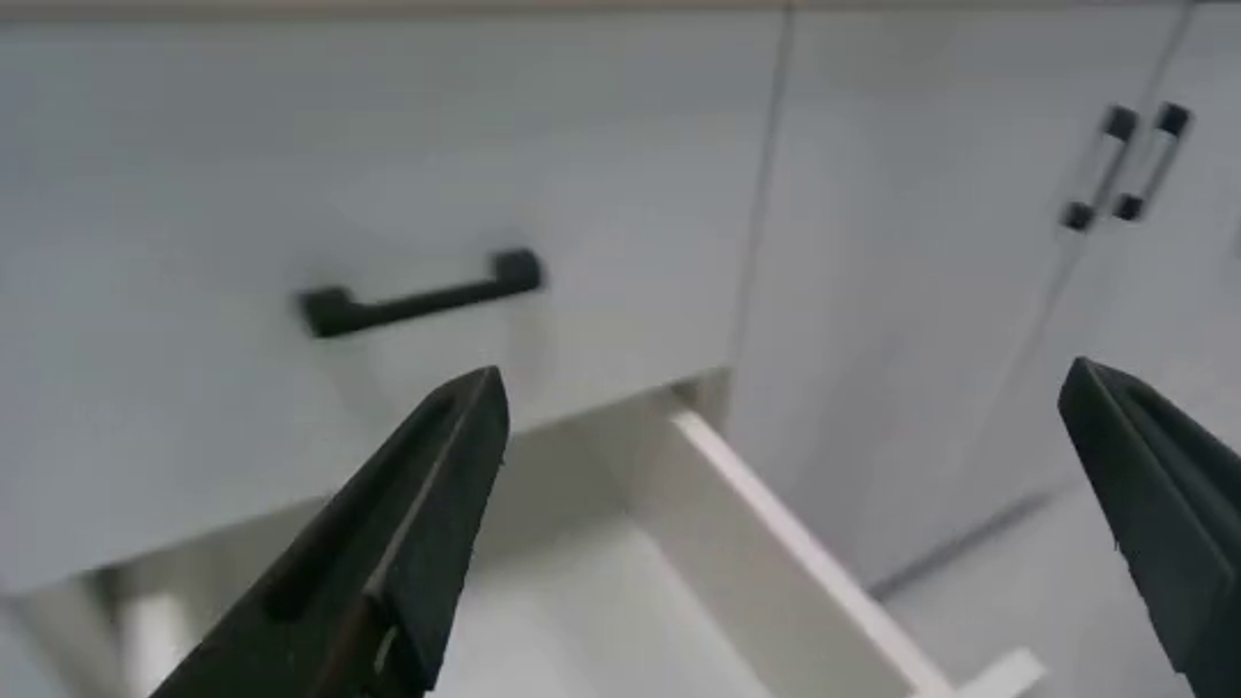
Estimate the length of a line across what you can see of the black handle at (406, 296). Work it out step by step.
Physical span ≈ 10.0 cm
Edge pixels: (303, 317), (540, 270)
Span in the image = √((540 − 303)² + (317 − 270)²) = 242 px
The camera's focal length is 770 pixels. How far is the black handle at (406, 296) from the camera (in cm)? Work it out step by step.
Distance = focal length × physical span ÷ span in the image = 770 × 10.0 ÷ 242 = 31.8 cm
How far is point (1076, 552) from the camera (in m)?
1.167
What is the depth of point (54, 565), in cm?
32.6
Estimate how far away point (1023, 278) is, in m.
0.704
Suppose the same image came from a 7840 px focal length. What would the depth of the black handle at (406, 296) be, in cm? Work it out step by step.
Distance = focal length × physical span ÷ span in the image = 7840 × 10.0 ÷ 242 = 324.0 cm
